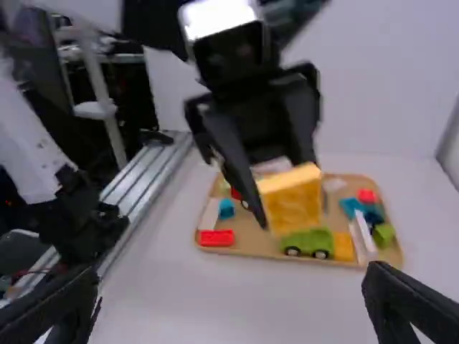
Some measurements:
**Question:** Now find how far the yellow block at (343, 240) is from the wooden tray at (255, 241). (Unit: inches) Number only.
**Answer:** 6.3

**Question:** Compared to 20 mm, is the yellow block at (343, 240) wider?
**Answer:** yes

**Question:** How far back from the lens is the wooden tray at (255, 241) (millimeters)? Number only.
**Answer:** 541

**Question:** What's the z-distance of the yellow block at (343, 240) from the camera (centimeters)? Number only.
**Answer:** 51.0

